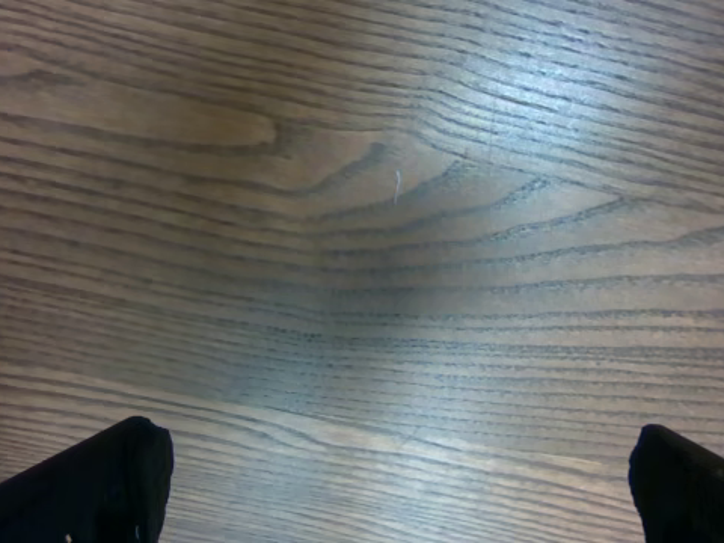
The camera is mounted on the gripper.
(1) Estimate the true distance between point (x=192, y=335) and point (x=368, y=492). No need to be exact.
Solution: 11 centimetres
(2) Which would the camera see as farther away: point (x=717, y=495) or point (x=374, y=27)?
Solution: point (x=374, y=27)
(3) Please report the distance between the lens and point (x=368, y=492). No need to be exact.
Solution: 23 centimetres
(4) From where this photo was taken, how far away is point (x=192, y=335)? No need to be exact.
Solution: 21 centimetres
(5) From this vantage point, how far off is point (x=258, y=177)? No need to be exact.
Solution: 18 centimetres
